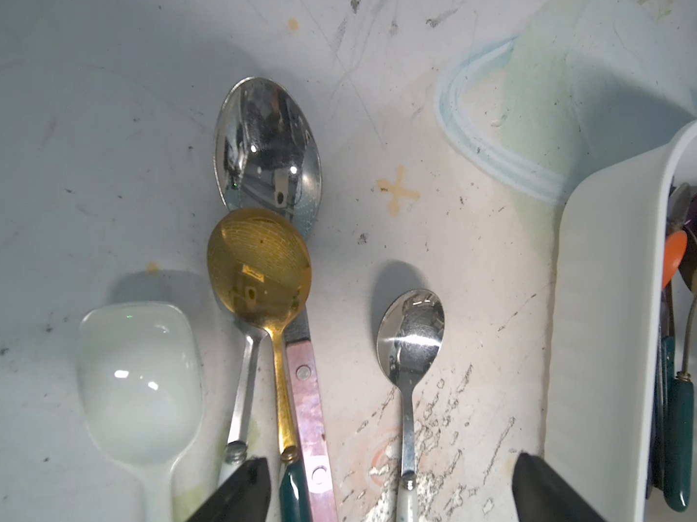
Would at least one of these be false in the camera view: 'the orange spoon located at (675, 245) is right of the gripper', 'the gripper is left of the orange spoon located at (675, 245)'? no
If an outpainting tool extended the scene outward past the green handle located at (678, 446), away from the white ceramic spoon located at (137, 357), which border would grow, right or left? right
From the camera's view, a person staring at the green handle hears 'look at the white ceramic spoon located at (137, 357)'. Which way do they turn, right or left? left
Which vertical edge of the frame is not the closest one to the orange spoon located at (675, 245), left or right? left
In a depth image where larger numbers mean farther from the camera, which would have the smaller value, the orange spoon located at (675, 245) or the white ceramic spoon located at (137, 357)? the white ceramic spoon
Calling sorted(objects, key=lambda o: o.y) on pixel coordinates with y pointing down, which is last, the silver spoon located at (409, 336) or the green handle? the green handle
